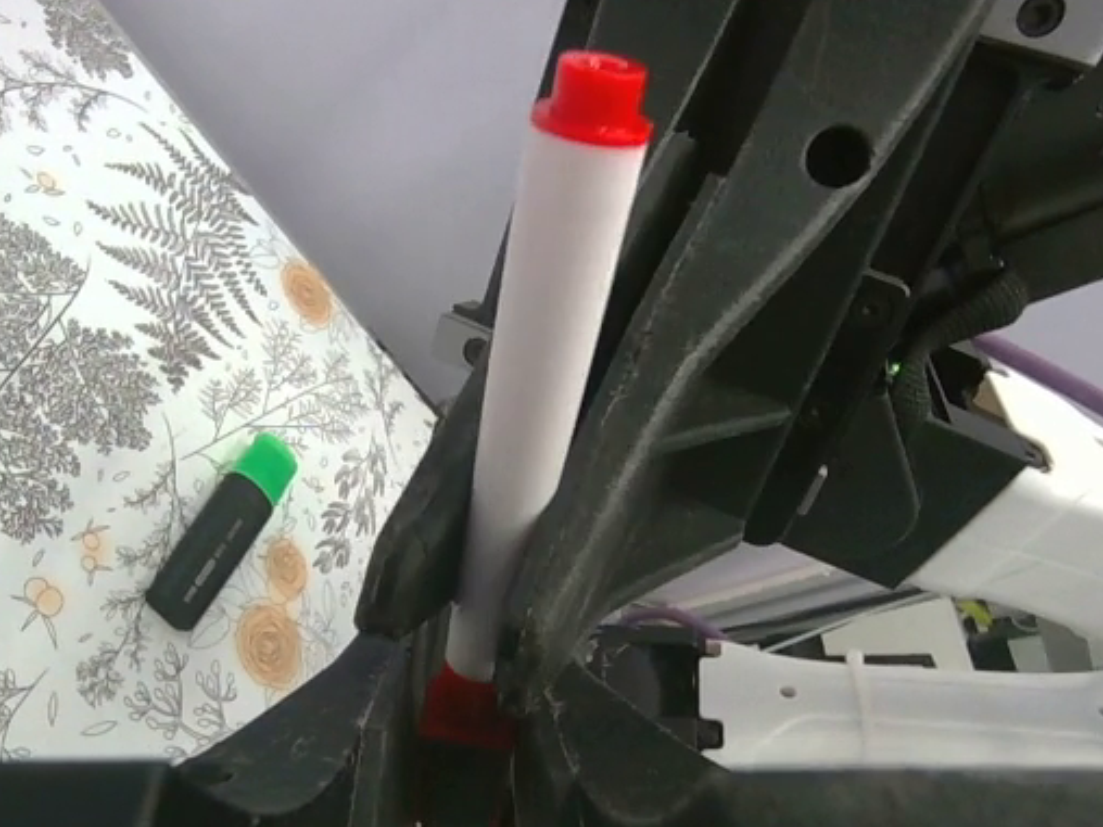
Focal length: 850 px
the green cap near <268, 463> range from camera	0.388 m
gripper opening for the black marker near <235, 515>	0.024 m
Euclidean distance the green cap near <268, 463> to the black marker near <235, 515>	0.035 m
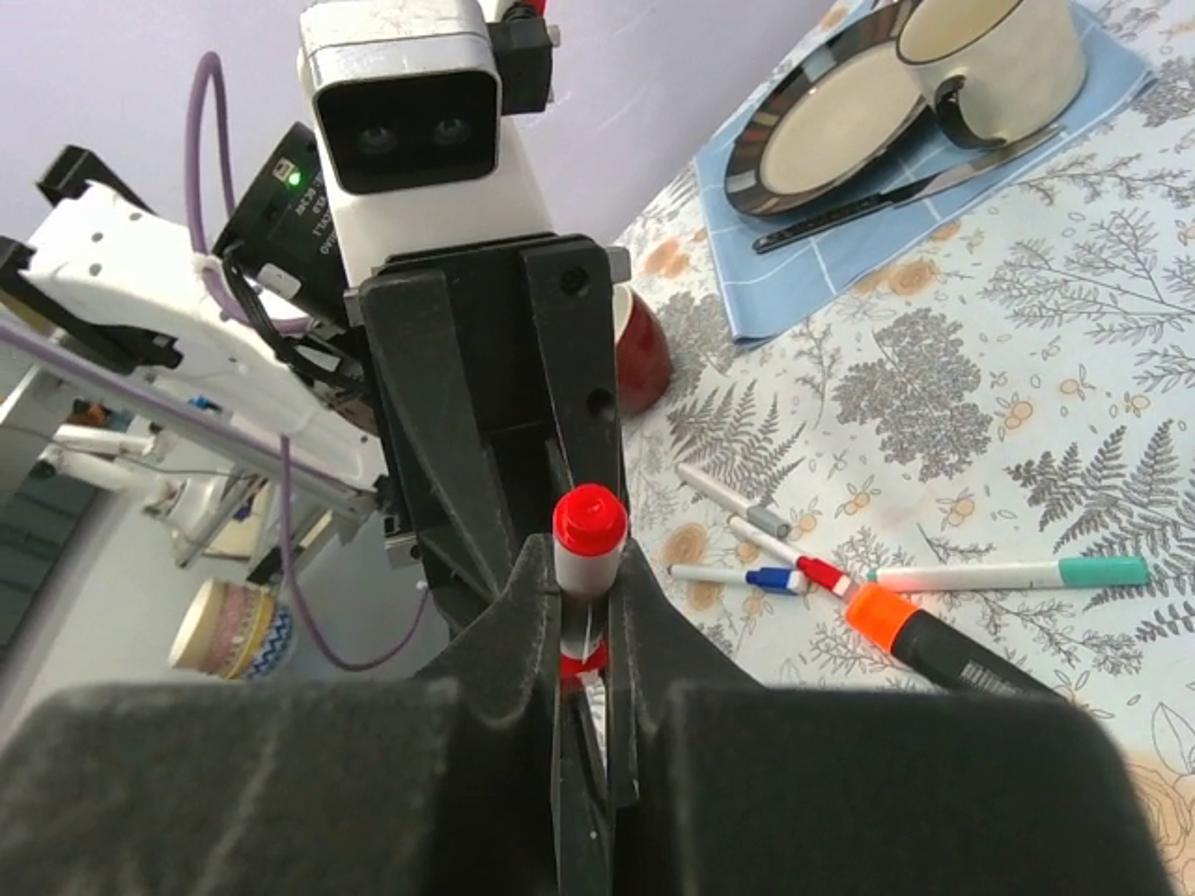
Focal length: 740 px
the teal cap near <1080, 570> range from camera	0.314 m
gripper opening for the orange cap near <878, 611>	0.028 m
Euclidean distance the orange cap near <878, 611> to the teal cap near <1080, 570>	0.090 m
